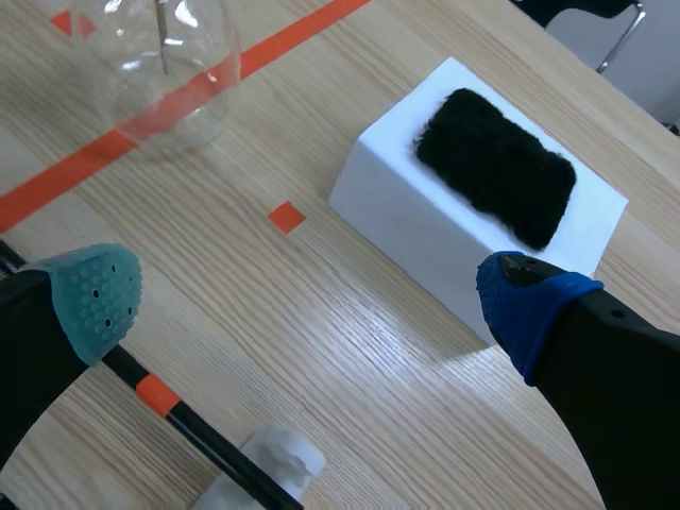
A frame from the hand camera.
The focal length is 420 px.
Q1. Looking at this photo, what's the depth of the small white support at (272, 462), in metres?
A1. 0.211 m

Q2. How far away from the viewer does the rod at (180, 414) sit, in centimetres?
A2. 20.0 cm

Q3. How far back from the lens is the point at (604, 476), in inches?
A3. 2.8 in

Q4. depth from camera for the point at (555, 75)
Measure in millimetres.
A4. 423 mm

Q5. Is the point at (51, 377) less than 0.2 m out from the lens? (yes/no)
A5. yes

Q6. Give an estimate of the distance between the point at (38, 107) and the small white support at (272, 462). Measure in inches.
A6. 10.6 in

